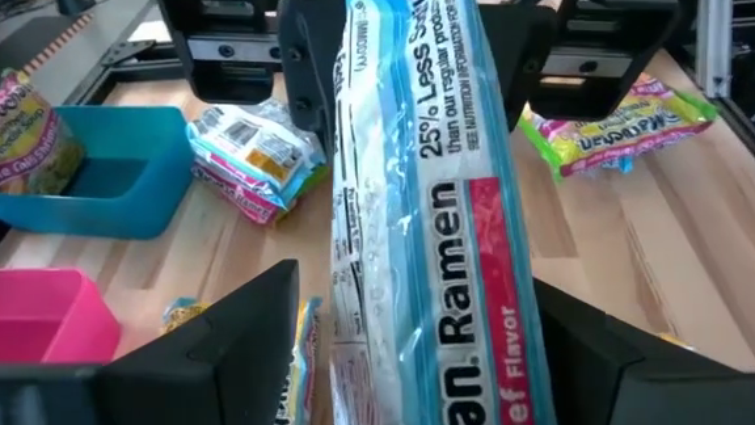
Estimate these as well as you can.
how far the silvery-blue ramen packet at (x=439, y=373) from gripper fingers
No need to be exact. -> 4 centimetres
